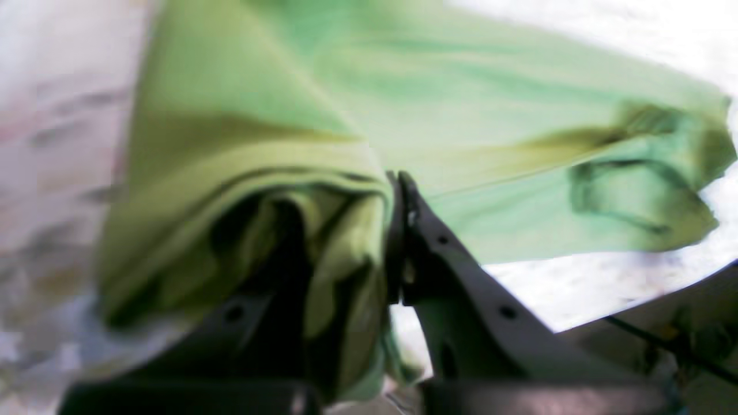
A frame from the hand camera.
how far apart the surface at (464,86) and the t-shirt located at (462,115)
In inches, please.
It's about 0.6 in.
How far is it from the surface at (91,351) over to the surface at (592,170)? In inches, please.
Straight line: 12.5 in.
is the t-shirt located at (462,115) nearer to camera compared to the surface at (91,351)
No.
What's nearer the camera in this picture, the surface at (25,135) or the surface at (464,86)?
The surface at (25,135) is closer.
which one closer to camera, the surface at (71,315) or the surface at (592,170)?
the surface at (71,315)
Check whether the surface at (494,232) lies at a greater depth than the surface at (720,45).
No.
